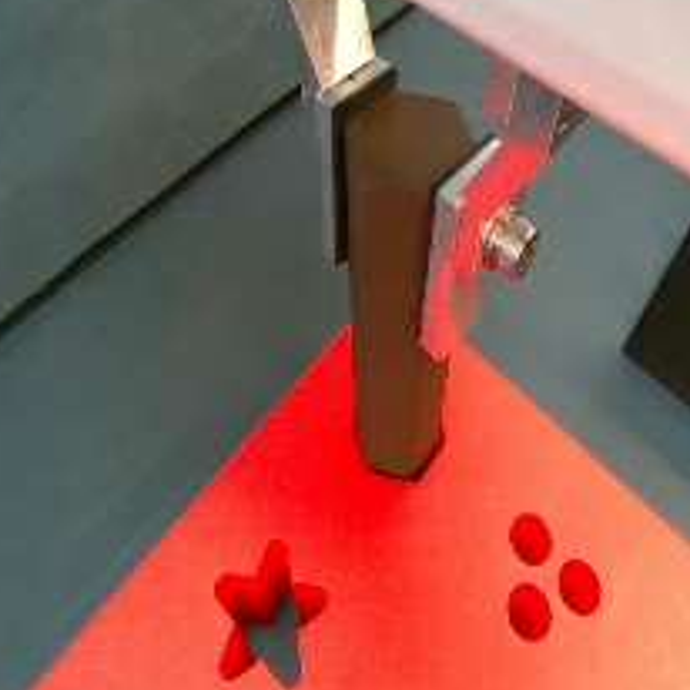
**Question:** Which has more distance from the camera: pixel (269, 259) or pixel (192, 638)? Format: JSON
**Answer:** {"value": "pixel (269, 259)"}

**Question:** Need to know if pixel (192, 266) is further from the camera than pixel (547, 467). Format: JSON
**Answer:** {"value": true}

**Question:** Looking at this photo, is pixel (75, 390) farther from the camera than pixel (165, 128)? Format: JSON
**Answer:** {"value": false}

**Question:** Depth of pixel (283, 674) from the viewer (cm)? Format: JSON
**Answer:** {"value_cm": 20.7}

